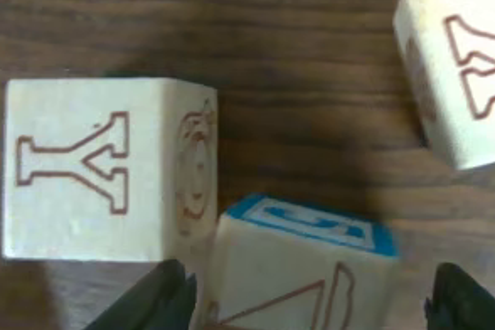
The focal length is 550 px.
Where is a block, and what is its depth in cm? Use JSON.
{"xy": [111, 138], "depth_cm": 9.2}
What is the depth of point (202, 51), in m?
0.123
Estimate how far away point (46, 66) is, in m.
0.127
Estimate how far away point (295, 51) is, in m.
0.122
